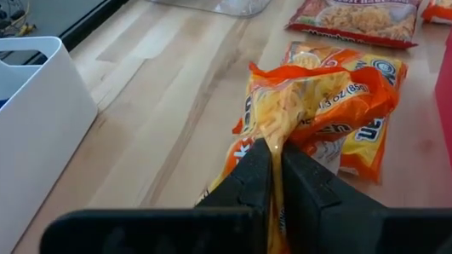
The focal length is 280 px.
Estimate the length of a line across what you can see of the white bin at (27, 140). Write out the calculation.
Actual size ≈ 15.7 cm
Edge pixels: (35, 37), (35, 213)
Apparent size = 213 - 37 = 176 px
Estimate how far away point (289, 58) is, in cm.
28.2
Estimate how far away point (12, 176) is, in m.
0.200
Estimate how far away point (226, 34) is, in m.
0.366
